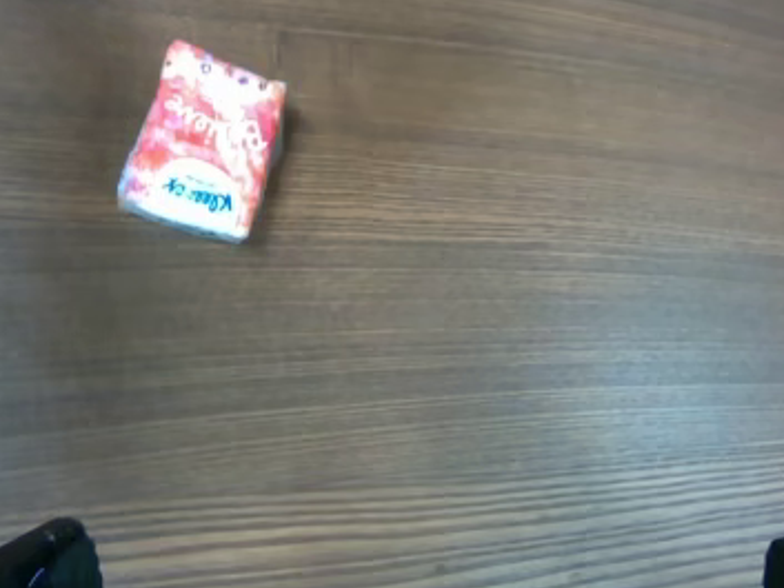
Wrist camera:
Do you need to move left to be aligned with the packet @ [209, 136]? Reply YES or NO.
=> YES
if the hand moves 160 mm straight ahead, does it still fall short of the packet @ [209, 136]
Reply YES or NO.
=> YES
